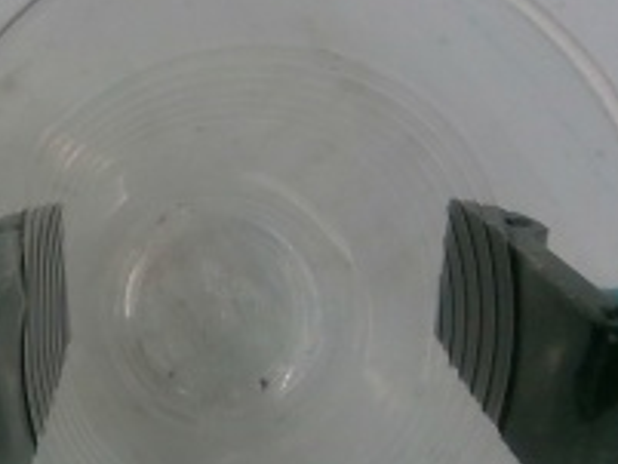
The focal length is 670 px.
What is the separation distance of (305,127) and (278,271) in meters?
0.04

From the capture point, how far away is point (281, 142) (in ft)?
0.56

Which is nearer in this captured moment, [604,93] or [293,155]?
[293,155]

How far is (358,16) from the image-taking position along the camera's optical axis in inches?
7.19

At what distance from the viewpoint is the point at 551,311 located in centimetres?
9.0

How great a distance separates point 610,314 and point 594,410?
0.036ft

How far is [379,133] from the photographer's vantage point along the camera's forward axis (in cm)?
17.6

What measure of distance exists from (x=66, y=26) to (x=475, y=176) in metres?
0.11

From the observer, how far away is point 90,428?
0.473 ft

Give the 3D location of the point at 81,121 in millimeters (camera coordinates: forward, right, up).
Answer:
(162, -57, 28)

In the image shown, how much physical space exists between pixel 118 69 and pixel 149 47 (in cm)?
1.0

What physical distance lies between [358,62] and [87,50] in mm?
71

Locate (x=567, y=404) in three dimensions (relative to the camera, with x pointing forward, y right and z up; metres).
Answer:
(0.088, 0.030, -0.021)

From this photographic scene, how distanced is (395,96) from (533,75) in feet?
0.12

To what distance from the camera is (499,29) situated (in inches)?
7.49

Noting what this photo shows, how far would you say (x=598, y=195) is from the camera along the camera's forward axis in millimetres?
183

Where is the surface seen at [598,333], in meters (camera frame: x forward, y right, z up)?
(0.081, 0.031, -0.011)

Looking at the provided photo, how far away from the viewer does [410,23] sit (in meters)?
0.18

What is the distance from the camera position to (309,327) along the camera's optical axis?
160 millimetres

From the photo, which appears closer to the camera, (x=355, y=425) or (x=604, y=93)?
(x=355, y=425)

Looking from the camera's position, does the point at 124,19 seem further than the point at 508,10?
No
